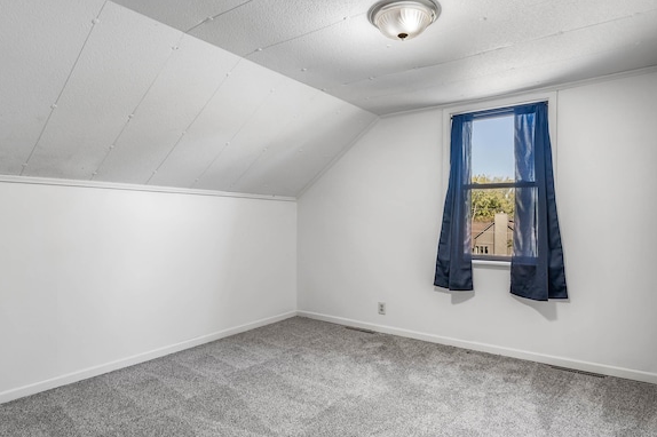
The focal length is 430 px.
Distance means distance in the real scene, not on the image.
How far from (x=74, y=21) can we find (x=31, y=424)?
210cm

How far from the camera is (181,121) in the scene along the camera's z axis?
2.93 m

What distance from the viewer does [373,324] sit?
13.7ft

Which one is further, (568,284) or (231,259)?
(231,259)

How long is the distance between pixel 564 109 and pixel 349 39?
180cm

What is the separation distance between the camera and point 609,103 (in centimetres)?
301

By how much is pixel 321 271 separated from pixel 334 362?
4.49ft

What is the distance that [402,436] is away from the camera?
7.35ft

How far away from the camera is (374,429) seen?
2.32 meters

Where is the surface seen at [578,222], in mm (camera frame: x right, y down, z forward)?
(1836, 29, 3134)

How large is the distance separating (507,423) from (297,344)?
6.21 ft

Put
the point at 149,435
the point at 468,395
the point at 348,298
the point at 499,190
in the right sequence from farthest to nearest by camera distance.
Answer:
the point at 348,298
the point at 499,190
the point at 468,395
the point at 149,435

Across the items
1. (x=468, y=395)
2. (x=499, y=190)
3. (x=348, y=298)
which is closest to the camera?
(x=468, y=395)

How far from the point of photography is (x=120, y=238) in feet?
10.7

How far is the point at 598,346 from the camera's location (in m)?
3.05

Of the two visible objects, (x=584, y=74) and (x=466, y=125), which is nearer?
(x=584, y=74)

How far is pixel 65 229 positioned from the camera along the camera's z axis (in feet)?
9.70

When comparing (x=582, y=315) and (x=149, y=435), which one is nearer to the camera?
(x=149, y=435)

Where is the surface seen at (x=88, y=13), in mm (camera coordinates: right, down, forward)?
(-1100, -944, 2035)

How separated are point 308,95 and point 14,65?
183cm

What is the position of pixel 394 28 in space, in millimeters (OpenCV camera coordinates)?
(334, -963, 2191)

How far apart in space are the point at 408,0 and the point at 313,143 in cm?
205

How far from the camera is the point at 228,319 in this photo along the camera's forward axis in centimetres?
407
